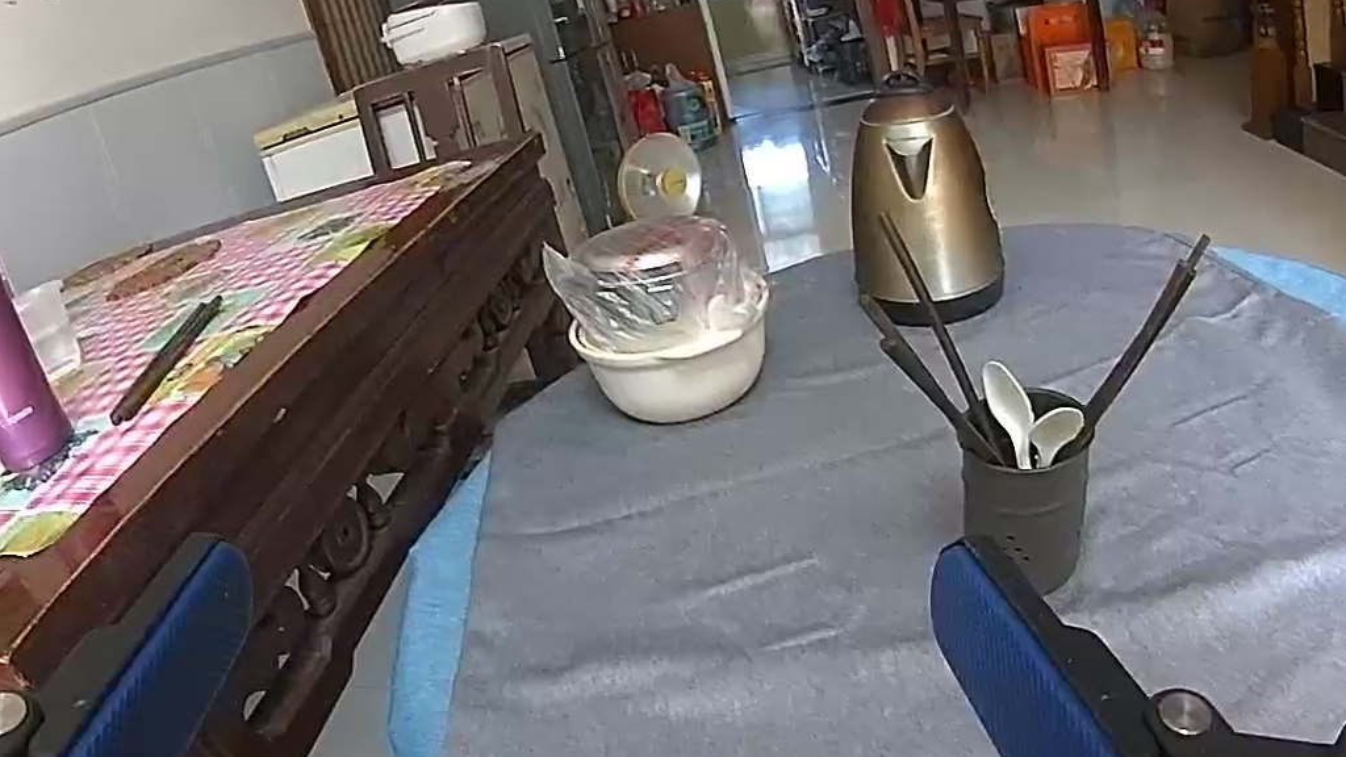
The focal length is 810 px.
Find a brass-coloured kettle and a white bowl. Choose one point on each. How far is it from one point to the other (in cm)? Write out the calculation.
Brass-coloured kettle: pixel (918, 170), depth ≈ 67.9 cm
White bowl: pixel (685, 383), depth ≈ 67.3 cm
Difference across the image ≈ 28.6 cm
Depth difference = 67.9 - 67.3 = 0.6 cm
Straight-line distance = sqrt(difference across the image^2 + depth difference^2) = sqrt(28.6^2 + 0.6^2) = 28.6 cm
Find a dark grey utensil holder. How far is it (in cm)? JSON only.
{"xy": [1028, 513], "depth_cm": 37.7}
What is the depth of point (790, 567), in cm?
49.6
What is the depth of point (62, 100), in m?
1.426
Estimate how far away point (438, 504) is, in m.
0.696
